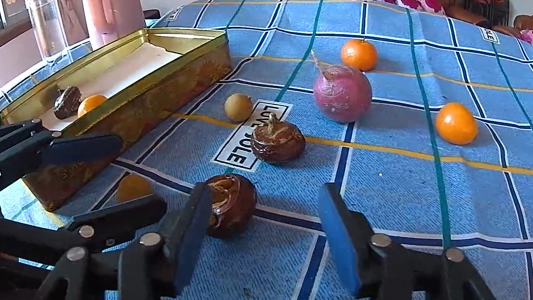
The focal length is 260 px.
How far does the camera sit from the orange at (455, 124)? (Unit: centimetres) About 18.0 cm.
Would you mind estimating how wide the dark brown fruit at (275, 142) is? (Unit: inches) About 1.5 in.
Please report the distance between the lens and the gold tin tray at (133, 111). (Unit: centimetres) About 21.8 cm.
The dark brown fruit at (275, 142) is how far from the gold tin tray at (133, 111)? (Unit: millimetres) About 134 mm.
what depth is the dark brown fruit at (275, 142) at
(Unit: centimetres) About 18.3 cm.
